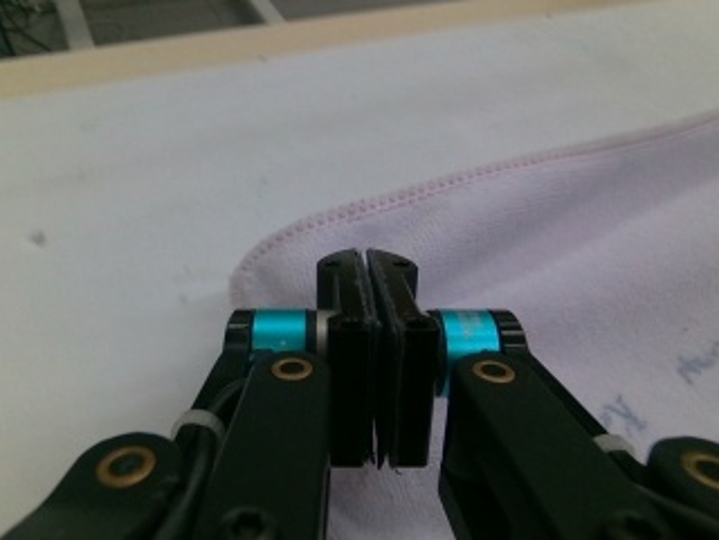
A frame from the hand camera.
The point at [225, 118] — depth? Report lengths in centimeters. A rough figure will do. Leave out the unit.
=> 22
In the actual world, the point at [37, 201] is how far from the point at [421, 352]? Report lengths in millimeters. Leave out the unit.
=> 163
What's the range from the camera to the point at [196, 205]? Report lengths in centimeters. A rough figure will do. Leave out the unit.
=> 18
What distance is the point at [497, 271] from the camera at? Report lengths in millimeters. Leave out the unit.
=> 173
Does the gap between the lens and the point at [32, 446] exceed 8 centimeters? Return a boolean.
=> true
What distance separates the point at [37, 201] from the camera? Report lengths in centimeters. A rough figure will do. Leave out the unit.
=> 17
